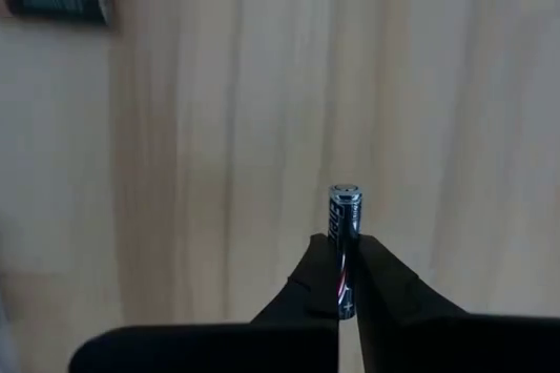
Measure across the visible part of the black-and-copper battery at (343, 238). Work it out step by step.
Real size: about 3.7 cm
Opposite edges: (342, 318), (345, 184)
Apparent size = sqrt((345 - 342)^2 + (318 - 184)^2) = 134 px
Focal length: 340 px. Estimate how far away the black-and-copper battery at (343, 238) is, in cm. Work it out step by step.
Distance from the camera = focal length * real size / apparent size = 340 * 3.7 / 134 = 9.4 cm
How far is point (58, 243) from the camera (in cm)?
15.2
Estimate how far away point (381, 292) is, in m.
0.068
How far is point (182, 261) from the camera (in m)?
0.157
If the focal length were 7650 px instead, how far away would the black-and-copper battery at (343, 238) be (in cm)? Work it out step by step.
Distance from the camera = focal length * real size / apparent size = 7650 * 3.7 / 134 = 211.2 cm
